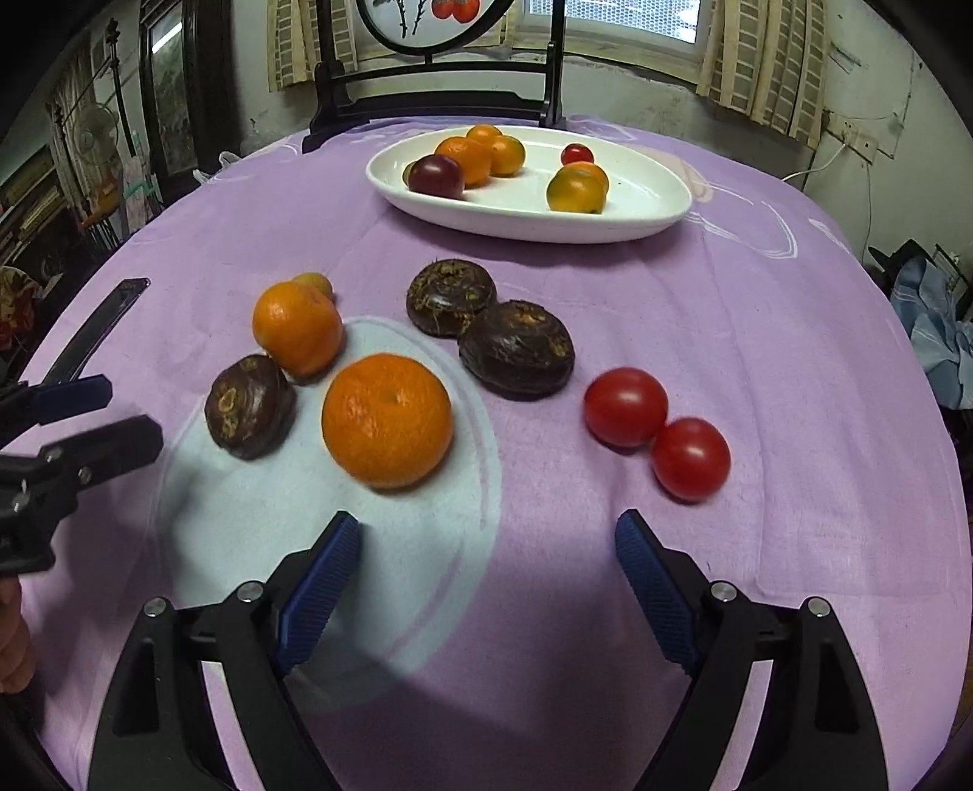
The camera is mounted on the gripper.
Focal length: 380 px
From this photo, how wide is the small orange at (387, 413)? Measure in centimeters. Round it. Tell me briefly. Answer: Somewhere near 4 centimetres.
Who is nearer to the camera, the cherry tomato at (626, 404) or the white plate at (650, 199)? Tell me briefly. Answer: The cherry tomato is closest.
Distance of the small orange at (387, 413) from the lens? Measure in centimeters. Round it. Tell me briefly. Answer: I'd say 11 centimetres.
